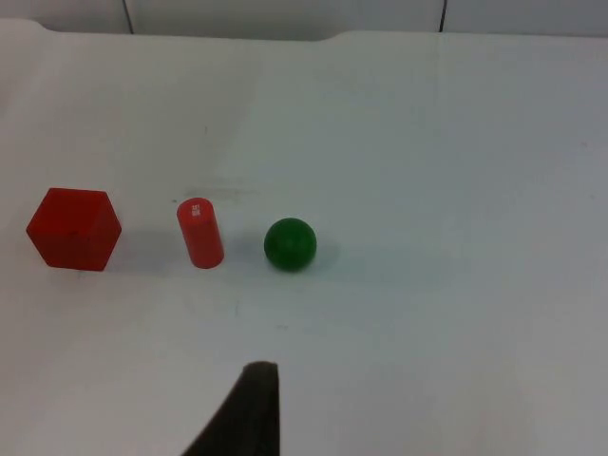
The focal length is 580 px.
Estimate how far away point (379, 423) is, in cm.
39.6
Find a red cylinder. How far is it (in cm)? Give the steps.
Position in the image: (195, 213)
Endpoints: (184, 238), (218, 228)
Span in the image = sqrt((218 - 184)^2 + (238 - 228)^2) = 35 px
Actual span: about 2.8 cm
Depth = focal length * actual span / span in the image = 580 * 2.8 / 35 = 46.4 cm
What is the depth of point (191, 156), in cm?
58.0
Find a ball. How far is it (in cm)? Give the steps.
Position in the image: (290, 241)
Endpoints: (290, 218), (290, 271)
Span in the image = 271 - 218 = 53 px
Actual span: about 4.4 cm
Depth = focal length * actual span / span in the image = 580 * 4.4 / 53 = 48.2 cm
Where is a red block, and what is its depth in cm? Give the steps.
Position in the image: (72, 230)
Endpoints: (29, 225), (120, 232)
Span in the image = sqrt((120 - 29)^2 + (232 - 225)^2) = 91 px
Actual span: about 7.3 cm
Depth = focal length * actual span / span in the image = 580 * 7.3 / 91 = 46.5 cm
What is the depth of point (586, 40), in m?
0.704
